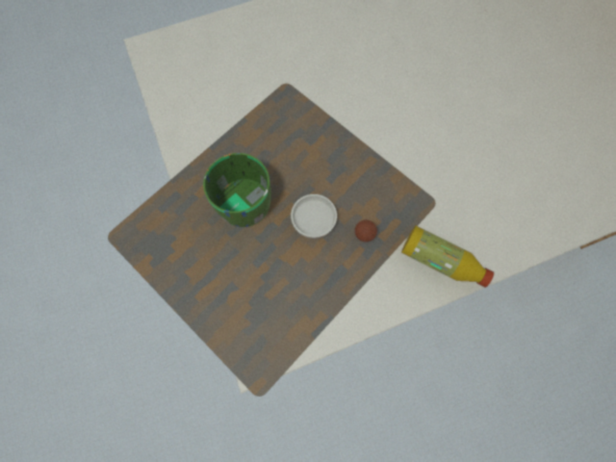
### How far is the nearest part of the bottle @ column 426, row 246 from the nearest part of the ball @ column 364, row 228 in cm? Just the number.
5.0

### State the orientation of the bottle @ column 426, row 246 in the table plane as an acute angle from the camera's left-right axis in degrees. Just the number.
29

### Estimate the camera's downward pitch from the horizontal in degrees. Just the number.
71

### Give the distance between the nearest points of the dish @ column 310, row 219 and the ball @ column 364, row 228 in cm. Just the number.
3.4

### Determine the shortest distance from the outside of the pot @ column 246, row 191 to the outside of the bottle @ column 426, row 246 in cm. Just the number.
23.8

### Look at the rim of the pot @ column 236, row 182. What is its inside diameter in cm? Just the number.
10.1

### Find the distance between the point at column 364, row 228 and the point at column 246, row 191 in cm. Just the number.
22.3

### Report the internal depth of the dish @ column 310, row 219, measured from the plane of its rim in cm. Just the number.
1.6

